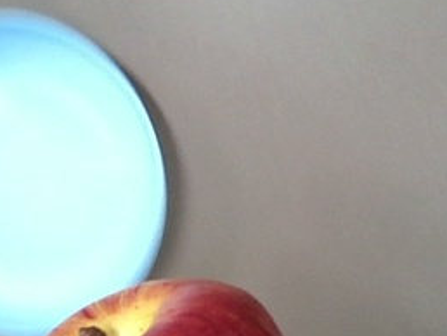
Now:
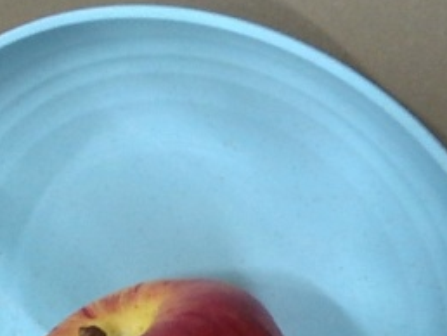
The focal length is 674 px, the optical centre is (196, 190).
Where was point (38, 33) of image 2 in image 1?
out of view
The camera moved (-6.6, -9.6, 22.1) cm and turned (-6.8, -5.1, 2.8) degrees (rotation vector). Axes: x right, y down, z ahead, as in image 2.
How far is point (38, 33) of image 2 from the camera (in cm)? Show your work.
Match in image 1: out of view, so can't triangulate
Depth by eye: about 17.3 cm
